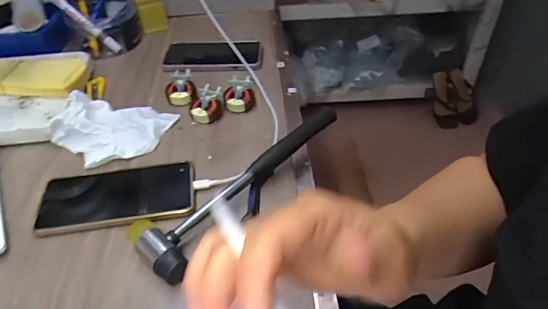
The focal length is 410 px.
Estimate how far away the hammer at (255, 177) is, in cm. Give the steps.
Edges: (151, 268), (329, 108)
Physical span across the view ~ 25.6 cm
Apparent span = sqrt((329 - 151)**2 + (268 - 108)**2) = 239 px
Distance from the camera = focal length * physical span / apparent span = 410 * 25.6 / 239 = 43.9 cm
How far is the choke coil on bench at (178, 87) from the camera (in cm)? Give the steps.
Edges: (179, 70), (179, 106)
Physical span across the view ~ 5.1 cm
Apparent span = 106 - 70 = 36 px
Distance from the camera = focal length * physical span / apparent span = 410 * 5.1 / 36 = 58.1 cm
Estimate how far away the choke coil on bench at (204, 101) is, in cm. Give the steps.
Edges: (206, 83), (206, 124)
Physical span across the view ~ 5.5 cm
Apparent span = 124 - 83 = 41 px
Distance from the camera = focal length * physical span / apparent span = 410 * 5.5 / 41 = 55.0 cm
